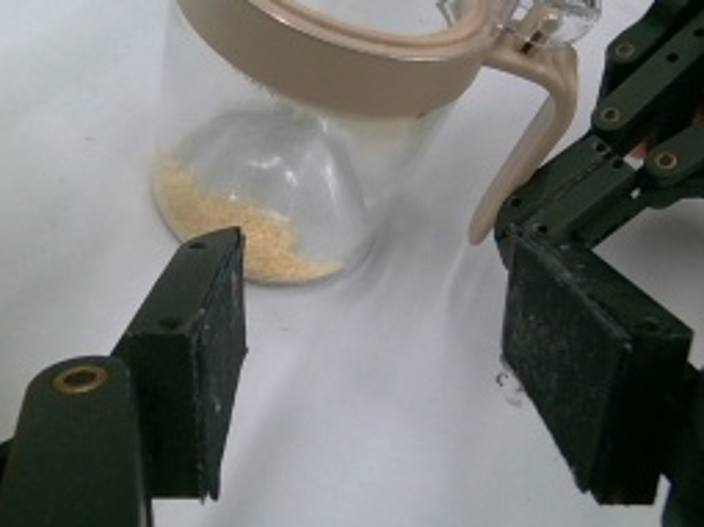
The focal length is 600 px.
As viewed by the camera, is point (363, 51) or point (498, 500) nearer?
point (363, 51)

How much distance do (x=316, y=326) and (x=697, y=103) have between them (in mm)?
136

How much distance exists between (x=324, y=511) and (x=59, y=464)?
0.113 meters

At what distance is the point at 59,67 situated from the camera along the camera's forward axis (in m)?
0.211

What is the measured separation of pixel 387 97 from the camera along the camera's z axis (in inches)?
5.50

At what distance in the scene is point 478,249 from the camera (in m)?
0.228

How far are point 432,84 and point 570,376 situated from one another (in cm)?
8.2

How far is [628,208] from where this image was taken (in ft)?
0.562

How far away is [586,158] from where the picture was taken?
17.5cm

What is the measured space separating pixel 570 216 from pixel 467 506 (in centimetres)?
8.7

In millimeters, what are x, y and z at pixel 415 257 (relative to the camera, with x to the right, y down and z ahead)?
(22, -2, 216)

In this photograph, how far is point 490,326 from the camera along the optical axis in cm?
21.0

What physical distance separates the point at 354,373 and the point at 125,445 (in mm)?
126

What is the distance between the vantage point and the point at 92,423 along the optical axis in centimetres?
6.2

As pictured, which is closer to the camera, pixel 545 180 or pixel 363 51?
pixel 363 51

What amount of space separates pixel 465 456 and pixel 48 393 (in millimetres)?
140

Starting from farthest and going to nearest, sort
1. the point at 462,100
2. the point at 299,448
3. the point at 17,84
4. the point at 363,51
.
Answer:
1. the point at 462,100
2. the point at 17,84
3. the point at 299,448
4. the point at 363,51

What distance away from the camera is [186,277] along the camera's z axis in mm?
88

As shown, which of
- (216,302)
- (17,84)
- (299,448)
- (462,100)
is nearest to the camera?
(216,302)

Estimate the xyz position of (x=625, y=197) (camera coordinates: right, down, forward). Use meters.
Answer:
(0.076, -0.018, 0.171)

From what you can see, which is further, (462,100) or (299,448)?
(462,100)

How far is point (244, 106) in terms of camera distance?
14.6cm

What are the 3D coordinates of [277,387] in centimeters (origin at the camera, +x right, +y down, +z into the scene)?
(-2.2, 3.6, 17.2)
